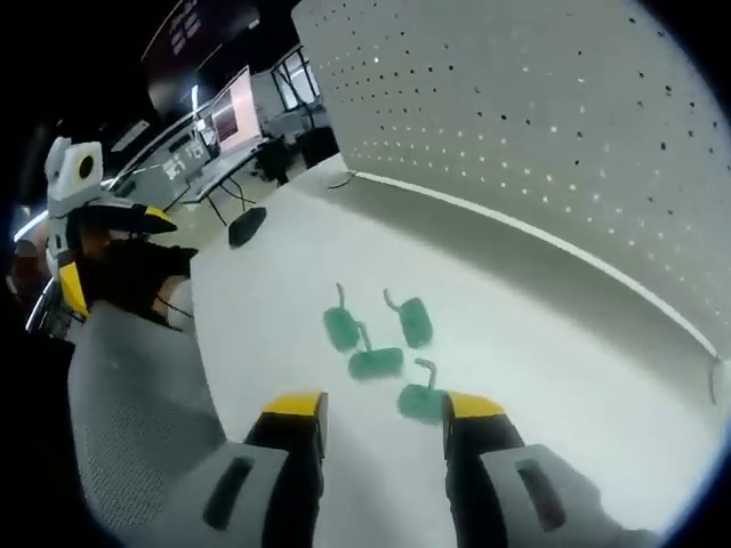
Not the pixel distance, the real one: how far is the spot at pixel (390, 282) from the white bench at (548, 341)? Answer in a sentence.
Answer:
I'd say 15.9cm.
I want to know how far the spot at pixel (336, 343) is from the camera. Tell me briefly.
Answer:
Approximately 20.8cm.
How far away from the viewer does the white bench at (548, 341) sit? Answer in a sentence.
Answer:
It's 15.6cm away.
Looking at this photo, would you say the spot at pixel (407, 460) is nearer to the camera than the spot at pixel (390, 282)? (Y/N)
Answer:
Y
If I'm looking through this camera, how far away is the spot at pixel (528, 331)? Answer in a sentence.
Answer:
The depth is 16.8cm.
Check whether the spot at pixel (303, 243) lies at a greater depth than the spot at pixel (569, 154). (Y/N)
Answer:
Y
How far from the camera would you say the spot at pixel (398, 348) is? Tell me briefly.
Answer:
About 19.0cm from the camera.
